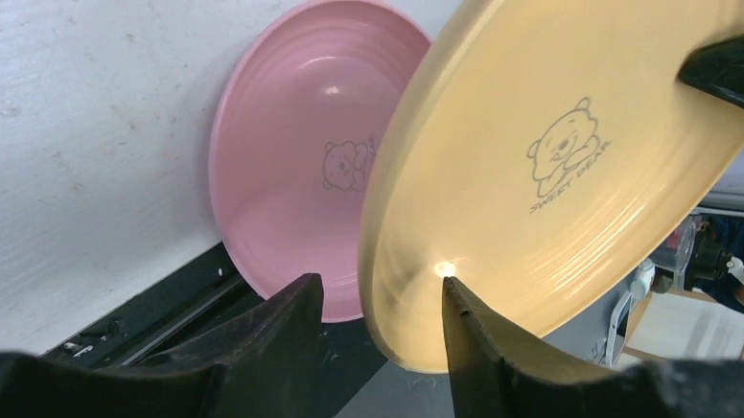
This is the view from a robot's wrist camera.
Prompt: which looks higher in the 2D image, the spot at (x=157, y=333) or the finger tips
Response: The finger tips are higher in the 2D image.

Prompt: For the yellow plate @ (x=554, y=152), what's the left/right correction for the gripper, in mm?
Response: Looks like 65 millimetres right.

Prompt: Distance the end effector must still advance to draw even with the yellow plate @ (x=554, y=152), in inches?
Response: 1.7 inches.

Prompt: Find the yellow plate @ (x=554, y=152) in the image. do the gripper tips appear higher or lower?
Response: In the image, the gripper tips appear lower than the yellow plate @ (x=554, y=152).

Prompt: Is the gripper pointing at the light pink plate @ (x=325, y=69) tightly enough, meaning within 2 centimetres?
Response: no

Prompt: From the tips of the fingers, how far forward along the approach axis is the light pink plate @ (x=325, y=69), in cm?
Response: Around 14.9 centimetres to go.

